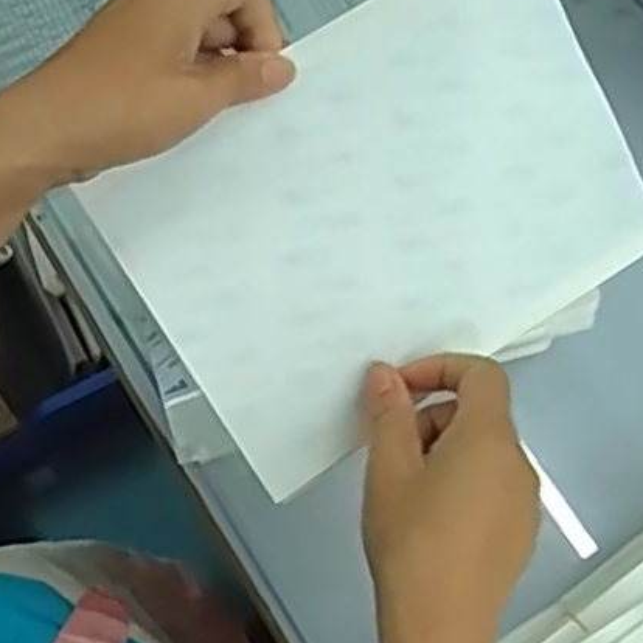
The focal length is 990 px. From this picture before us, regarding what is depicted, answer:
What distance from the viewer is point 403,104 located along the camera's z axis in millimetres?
434

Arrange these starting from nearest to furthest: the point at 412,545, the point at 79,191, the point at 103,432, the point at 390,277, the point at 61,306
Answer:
the point at 412,545 < the point at 79,191 < the point at 390,277 < the point at 61,306 < the point at 103,432

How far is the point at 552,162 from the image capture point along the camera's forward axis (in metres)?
0.447

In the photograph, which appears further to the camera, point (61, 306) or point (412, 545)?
point (61, 306)

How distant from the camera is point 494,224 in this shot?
0.451 m

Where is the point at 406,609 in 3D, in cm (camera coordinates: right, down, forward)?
(3.0, 10.3, 36.2)

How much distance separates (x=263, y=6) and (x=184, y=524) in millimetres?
993

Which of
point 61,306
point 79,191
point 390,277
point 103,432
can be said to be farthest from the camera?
point 103,432

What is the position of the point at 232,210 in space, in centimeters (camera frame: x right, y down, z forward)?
(-3.9, -4.8, 43.0)

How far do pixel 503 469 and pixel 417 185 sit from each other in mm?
135

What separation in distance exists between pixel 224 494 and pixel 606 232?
263mm

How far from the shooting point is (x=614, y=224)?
458 millimetres

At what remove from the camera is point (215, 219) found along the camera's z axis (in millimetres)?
429

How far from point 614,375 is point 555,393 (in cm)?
4.4

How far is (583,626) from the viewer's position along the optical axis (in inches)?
19.18

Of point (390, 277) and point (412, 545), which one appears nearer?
point (412, 545)

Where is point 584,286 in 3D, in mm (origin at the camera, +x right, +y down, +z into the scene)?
(124, -17, 466)

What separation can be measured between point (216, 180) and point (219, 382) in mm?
89

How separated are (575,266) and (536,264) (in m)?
0.019

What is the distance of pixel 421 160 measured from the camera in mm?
442

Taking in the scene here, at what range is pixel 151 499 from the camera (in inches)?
51.60

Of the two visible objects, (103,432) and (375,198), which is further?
(103,432)

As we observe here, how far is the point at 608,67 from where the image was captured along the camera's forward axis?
26.29 inches
